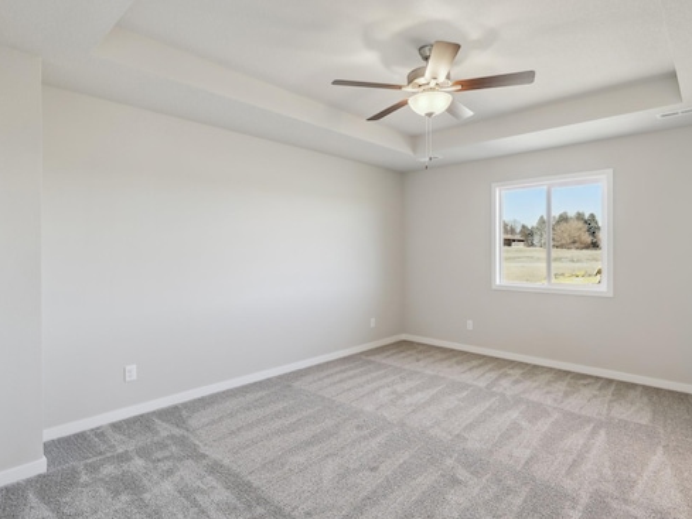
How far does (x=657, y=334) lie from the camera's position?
140 inches

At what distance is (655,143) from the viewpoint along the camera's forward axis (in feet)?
11.5

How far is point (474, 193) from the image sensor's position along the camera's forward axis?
492 centimetres

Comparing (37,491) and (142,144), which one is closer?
(37,491)

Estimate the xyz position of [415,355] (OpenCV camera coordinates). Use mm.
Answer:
(899, 1214, 4903)

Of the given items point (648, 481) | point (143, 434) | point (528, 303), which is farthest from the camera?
point (528, 303)

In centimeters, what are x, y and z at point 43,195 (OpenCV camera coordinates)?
(-212, -45, 299)

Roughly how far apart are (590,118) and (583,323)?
2.14 metres

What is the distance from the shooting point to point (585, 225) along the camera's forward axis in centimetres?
412

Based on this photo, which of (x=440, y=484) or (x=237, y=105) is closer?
(x=440, y=484)

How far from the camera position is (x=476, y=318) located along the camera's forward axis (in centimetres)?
496

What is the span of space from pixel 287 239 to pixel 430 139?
2016 millimetres

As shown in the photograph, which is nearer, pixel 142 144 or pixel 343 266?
pixel 142 144

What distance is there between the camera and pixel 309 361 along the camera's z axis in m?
4.58

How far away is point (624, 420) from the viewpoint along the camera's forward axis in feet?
9.46

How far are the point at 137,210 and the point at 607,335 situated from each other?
182 inches

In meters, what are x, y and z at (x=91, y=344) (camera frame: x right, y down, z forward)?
(-1.91, 0.64, 3.18)

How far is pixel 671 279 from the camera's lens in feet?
11.3

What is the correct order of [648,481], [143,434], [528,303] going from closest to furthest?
[648,481]
[143,434]
[528,303]

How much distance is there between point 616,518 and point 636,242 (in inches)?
110

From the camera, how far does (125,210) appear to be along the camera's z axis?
3.33m

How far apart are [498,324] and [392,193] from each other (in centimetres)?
233

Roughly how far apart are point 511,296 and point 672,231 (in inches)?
68.9
